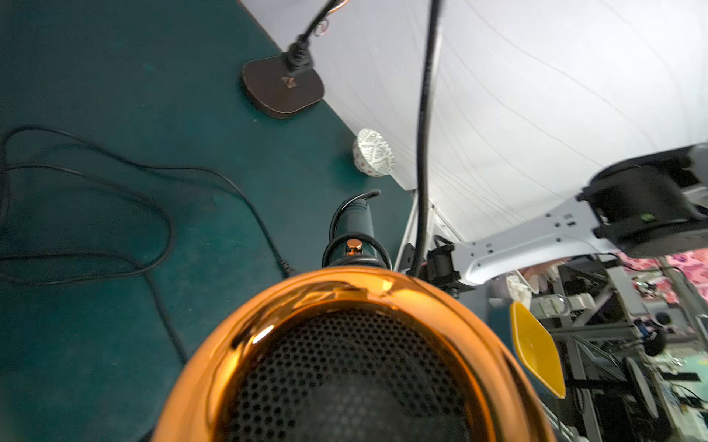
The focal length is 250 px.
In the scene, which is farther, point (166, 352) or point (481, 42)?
point (481, 42)

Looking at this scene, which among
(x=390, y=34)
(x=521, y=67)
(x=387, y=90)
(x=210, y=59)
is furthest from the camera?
(x=387, y=90)

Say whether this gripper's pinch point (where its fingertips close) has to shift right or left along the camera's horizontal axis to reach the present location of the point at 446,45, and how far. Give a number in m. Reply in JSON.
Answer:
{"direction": "right", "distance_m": 0.203}

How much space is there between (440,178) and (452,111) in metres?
0.178

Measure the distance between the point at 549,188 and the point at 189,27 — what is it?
843 mm

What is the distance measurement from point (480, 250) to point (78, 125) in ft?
1.888

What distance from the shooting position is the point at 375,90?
0.627 meters

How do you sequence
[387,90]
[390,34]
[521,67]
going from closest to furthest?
[521,67]
[390,34]
[387,90]

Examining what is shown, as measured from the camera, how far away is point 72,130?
0.945 ft

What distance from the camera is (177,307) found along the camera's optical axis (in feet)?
0.946

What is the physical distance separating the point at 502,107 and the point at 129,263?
27.53 inches

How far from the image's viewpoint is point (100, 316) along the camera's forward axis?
0.248 meters

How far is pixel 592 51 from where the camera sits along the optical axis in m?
0.447

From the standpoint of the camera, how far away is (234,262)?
0.346 m

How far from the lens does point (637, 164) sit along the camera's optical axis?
29.3cm

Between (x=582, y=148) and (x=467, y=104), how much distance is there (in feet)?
0.854

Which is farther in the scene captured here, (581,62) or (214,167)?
(581,62)

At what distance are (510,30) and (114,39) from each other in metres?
0.661

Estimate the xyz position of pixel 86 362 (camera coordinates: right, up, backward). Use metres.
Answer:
(-0.246, -0.131, -0.231)

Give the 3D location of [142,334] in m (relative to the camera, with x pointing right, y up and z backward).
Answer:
(-0.219, -0.120, -0.261)

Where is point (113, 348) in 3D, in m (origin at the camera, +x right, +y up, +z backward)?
(-0.234, -0.125, -0.245)

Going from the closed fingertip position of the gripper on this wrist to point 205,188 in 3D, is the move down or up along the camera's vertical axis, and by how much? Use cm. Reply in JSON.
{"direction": "up", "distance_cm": 8.4}

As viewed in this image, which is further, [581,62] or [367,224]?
[581,62]

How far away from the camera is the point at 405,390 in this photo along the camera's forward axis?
0.200 feet

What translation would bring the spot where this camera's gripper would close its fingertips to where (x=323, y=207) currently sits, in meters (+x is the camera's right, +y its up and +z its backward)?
(-0.052, 0.062, -0.393)

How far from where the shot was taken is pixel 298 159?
49.3 cm

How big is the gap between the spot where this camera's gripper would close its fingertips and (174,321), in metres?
0.281
